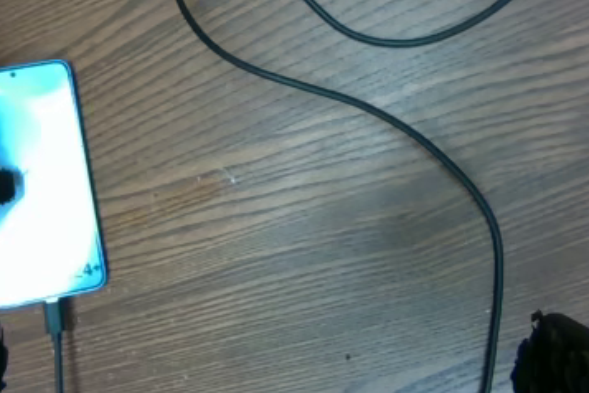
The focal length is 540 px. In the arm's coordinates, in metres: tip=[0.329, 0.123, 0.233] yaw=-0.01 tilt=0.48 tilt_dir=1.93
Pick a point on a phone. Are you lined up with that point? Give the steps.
Phone: pixel (20, 104)
Where the gripper would land: (348, 205)
Error right in the image ≈ -0.229 m
Error up in the image ≈ 0.065 m
Image right, in the arm's axes = (cos(yaw), sin(yaw)) = (cos(-0.01), sin(-0.01)) = (1.000, -0.010)
Image up, in the arm's axes = (-sin(yaw), cos(yaw)) = (0.010, 1.000)
Move = error right · image right + error up · image up = -0.229 · (1.000, -0.010) + 0.065 · (0.010, 1.000) = (-0.228, 0.067) m
New position = tip + move = (0.329, 0.123) + (-0.228, 0.067) = (0.101, 0.190) m
Length of the move = √((-0.228)² + 0.067²) = 0.238 m
Lined up (within 0.02 m)? 0.238 ≥ 0.02, so no
